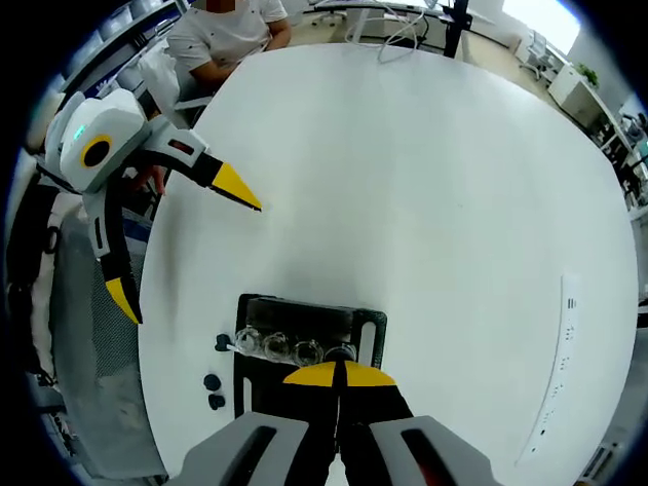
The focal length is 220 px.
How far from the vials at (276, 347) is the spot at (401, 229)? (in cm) 15.0
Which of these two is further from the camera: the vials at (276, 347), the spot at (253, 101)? spot at (253, 101)
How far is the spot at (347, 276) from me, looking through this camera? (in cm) 19.2
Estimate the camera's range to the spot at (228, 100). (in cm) 29.9
